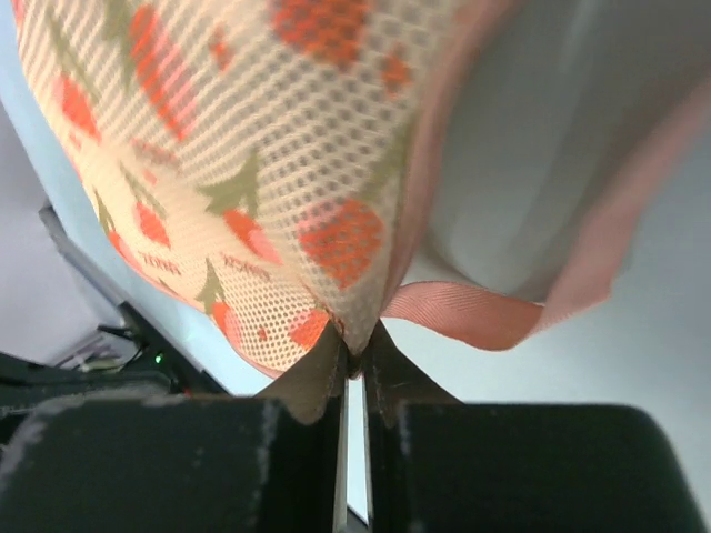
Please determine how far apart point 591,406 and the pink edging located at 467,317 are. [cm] 12.4 cm
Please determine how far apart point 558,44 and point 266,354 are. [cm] 14.9 cm
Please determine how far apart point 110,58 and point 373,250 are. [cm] 9.7 cm
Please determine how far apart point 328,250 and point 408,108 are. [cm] 4.0 cm
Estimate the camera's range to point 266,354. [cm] 18.4 cm
